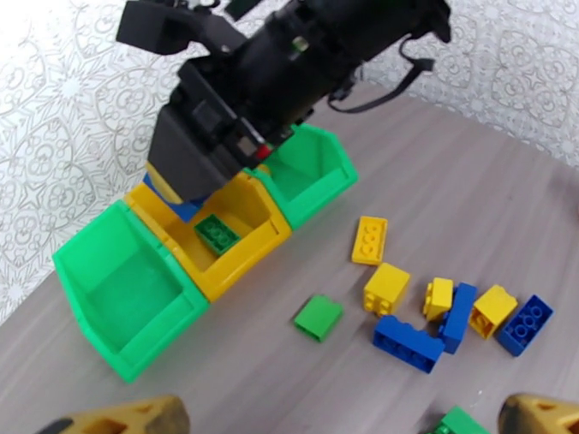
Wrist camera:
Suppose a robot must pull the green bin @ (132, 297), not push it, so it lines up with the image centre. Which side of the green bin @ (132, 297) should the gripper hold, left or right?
right
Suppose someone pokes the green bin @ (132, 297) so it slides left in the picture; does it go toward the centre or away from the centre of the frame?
away from the centre
